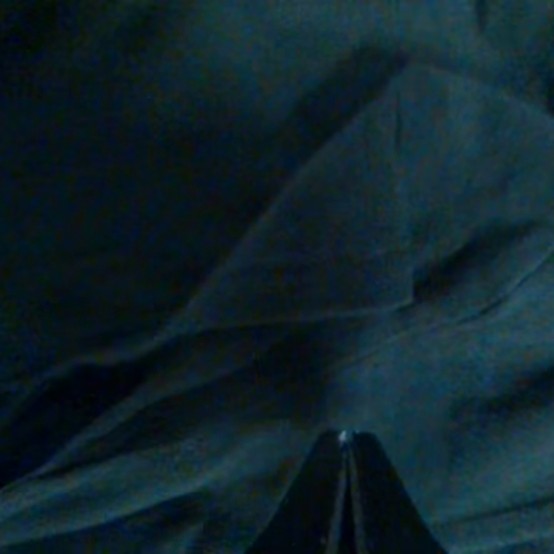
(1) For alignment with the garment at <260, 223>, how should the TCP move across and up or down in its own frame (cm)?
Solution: left 2.5, then up 2.6
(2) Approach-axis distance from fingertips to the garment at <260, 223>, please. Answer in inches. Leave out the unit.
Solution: 2.5
